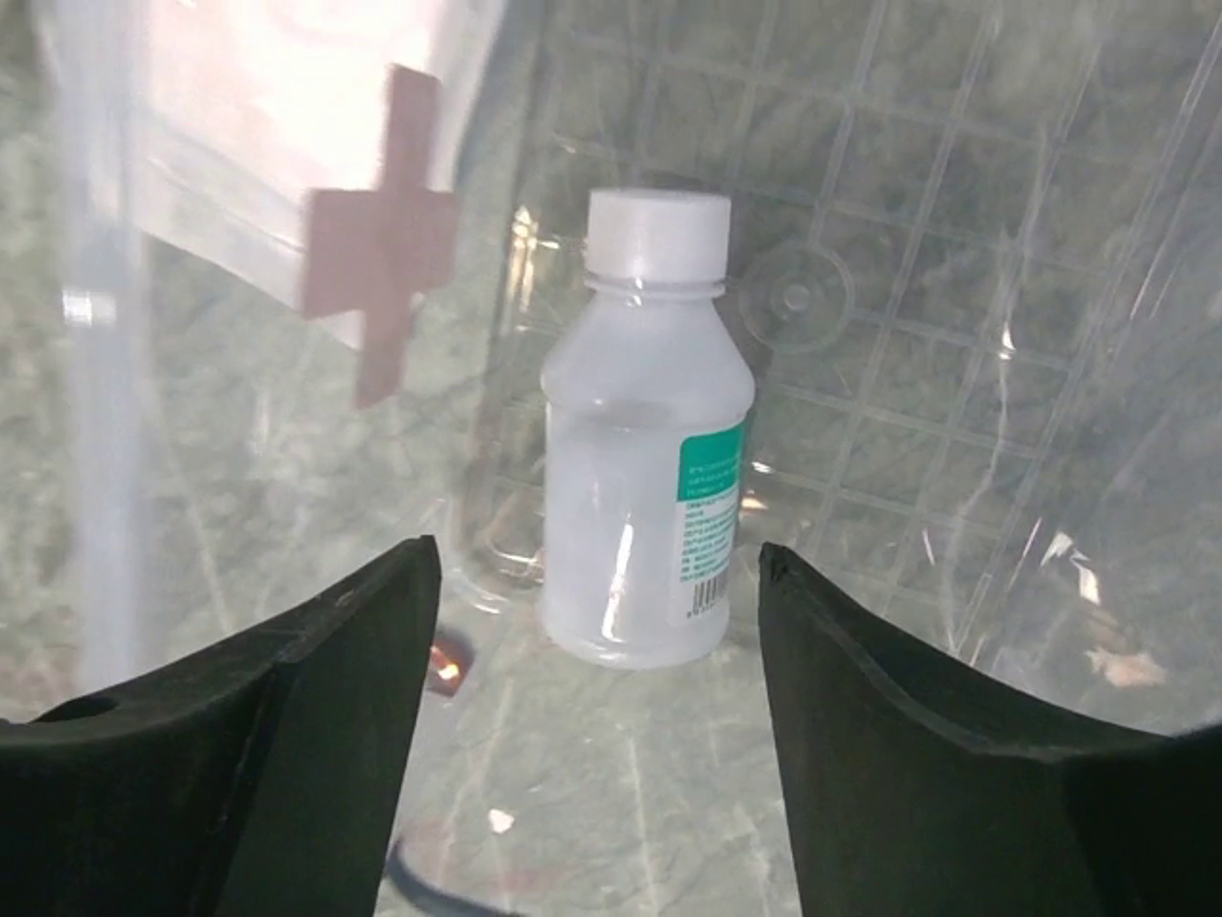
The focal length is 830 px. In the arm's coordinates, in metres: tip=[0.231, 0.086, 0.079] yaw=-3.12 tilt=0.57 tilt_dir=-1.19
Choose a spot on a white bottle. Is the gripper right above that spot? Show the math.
White bottle: pixel (644, 480)
Going straight down, the gripper lands at: (616, 522)
Gap right in the picture ≈ 0.005 m
Gap up in the picture ≈ 0.010 m
Picture right, in the arm's axes = (cos(yaw), sin(yaw)) = (cos(-3.12), sin(-3.12)) = (-1.000, -0.022)
Picture up, in the arm's axes = (-sin(yaw), cos(yaw)) = (0.022, -1.000)
Move = gap right * picture right + gap up * picture up = 0.005 * (-1.000, -0.022) + 0.010 * (0.022, -1.000) = (-0.005, -0.010) m
New position = tip + move = (0.231, 0.086) + (-0.005, -0.010) = (0.226, 0.076) m
Distance to move = sqrt((-0.005)^2 + (-0.010)^2) = 0.011 m
Lined up (within 0.02 m)? 0.011 < 0.02, so yes
